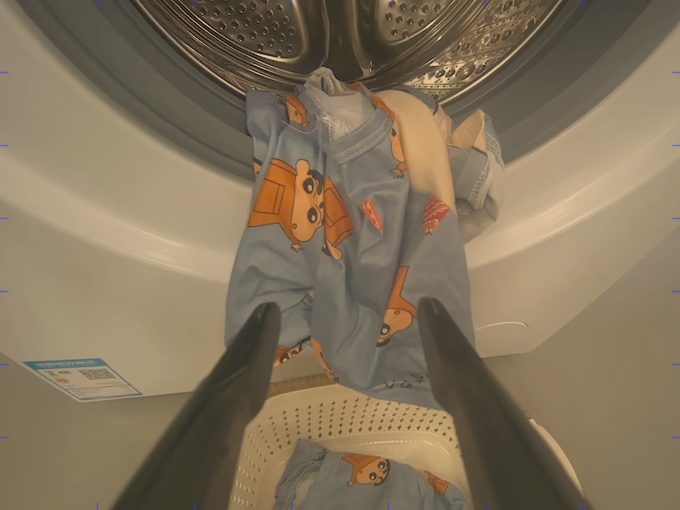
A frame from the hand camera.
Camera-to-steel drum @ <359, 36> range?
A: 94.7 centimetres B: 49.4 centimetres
B: 49.4 centimetres
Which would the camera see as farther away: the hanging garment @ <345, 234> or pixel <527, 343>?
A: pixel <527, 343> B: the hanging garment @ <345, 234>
A: pixel <527, 343>
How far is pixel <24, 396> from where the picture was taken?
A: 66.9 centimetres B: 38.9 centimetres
B: 38.9 centimetres
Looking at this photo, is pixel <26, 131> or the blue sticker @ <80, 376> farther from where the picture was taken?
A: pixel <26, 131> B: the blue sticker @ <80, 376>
B: the blue sticker @ <80, 376>
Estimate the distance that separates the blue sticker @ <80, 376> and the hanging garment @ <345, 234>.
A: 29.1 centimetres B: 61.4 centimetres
A: 29.1 centimetres
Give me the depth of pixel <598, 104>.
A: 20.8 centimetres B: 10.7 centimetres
A: 20.8 centimetres
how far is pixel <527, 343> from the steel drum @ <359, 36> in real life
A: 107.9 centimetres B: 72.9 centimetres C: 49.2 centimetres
C: 49.2 centimetres
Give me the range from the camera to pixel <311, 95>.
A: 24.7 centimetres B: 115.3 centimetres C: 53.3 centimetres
A: 24.7 centimetres
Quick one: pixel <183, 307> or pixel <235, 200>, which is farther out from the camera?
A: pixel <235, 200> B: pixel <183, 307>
B: pixel <183, 307>
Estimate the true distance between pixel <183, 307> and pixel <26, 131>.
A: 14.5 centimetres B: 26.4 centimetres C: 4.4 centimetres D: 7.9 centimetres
A: 14.5 centimetres
